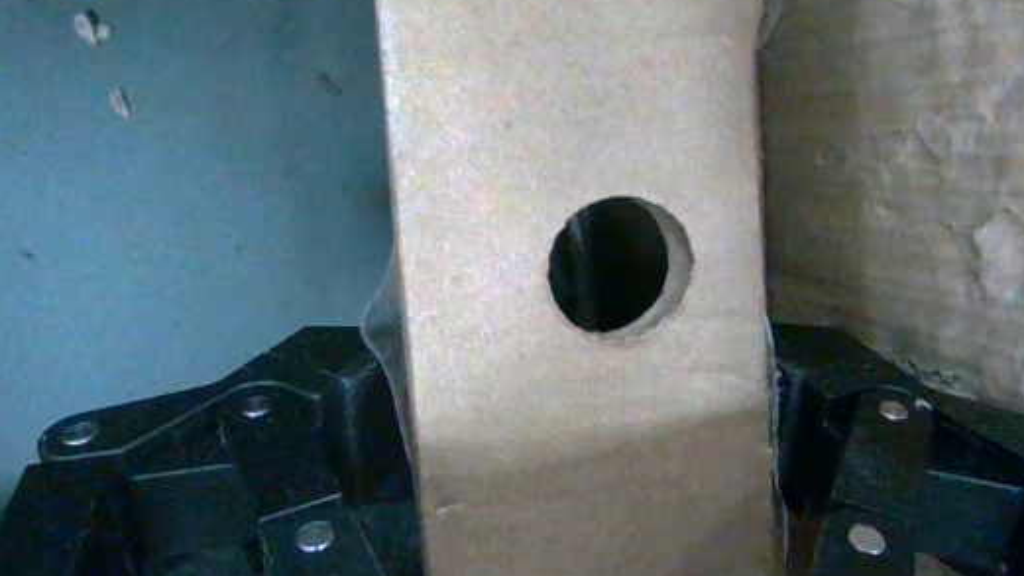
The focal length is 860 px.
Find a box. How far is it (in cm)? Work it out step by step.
Pixel: (576, 79)
Endpoints: (395, 236), (762, 213)
Span in pixels = sqrt((762 - 395)^2 + (236 - 213)^2) = 368 px
Actual span: about 5.2 cm
Distance from the camera = focal length * actual span / span in pixels = 860 * 5.2 / 368 = 12.2 cm
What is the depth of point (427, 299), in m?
0.113
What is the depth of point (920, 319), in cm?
12.7
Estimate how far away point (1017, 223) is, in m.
0.108
